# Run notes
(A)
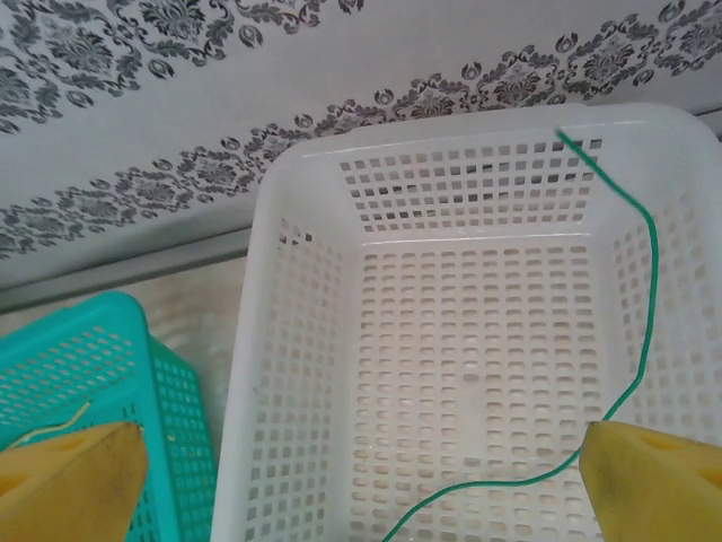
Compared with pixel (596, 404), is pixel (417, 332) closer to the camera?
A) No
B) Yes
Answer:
A) No
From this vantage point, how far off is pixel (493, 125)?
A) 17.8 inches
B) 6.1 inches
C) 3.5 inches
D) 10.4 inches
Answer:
D) 10.4 inches
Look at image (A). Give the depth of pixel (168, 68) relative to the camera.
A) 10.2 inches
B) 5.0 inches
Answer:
A) 10.2 inches
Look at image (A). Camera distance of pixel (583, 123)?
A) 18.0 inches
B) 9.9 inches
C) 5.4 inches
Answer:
B) 9.9 inches
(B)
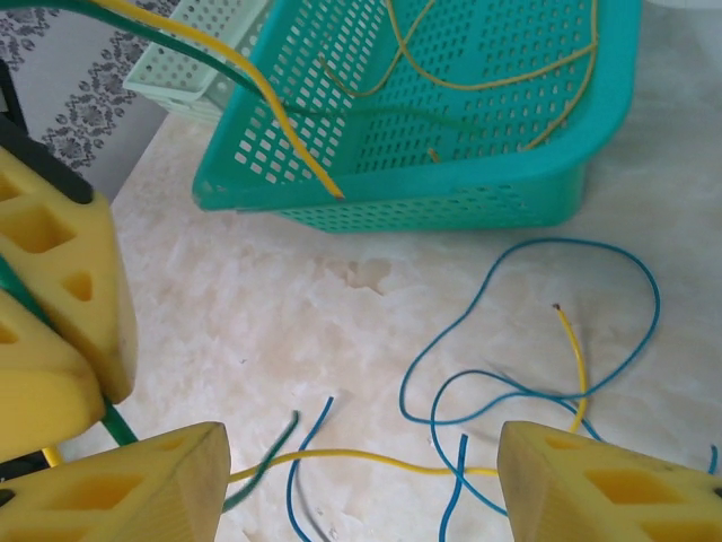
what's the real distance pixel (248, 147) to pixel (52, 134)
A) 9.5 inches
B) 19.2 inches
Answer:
B) 19.2 inches
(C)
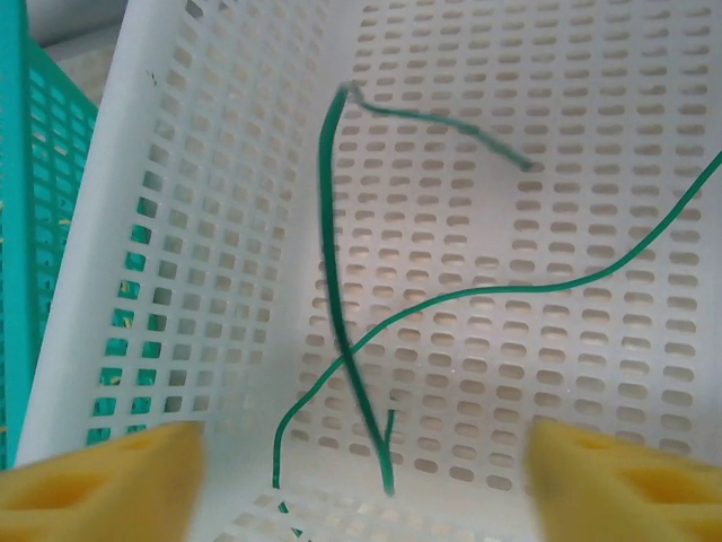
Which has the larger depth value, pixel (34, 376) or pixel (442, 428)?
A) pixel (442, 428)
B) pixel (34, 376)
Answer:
A) pixel (442, 428)
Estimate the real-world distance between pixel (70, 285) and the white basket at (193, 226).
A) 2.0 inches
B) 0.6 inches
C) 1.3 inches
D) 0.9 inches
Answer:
A) 2.0 inches
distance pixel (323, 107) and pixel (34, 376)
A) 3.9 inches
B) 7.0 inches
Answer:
B) 7.0 inches
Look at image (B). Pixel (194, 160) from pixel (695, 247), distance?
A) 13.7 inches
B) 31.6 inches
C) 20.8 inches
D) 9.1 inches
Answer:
C) 20.8 inches
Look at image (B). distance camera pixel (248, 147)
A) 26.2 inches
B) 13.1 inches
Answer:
B) 13.1 inches
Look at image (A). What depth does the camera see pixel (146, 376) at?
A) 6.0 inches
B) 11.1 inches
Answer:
B) 11.1 inches
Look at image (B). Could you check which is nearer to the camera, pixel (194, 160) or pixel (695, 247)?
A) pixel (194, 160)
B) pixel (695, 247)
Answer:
B) pixel (695, 247)
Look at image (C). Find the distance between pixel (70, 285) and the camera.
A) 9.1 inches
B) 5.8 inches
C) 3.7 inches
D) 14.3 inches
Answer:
B) 5.8 inches
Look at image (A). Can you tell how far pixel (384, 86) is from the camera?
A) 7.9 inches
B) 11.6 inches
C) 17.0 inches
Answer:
B) 11.6 inches
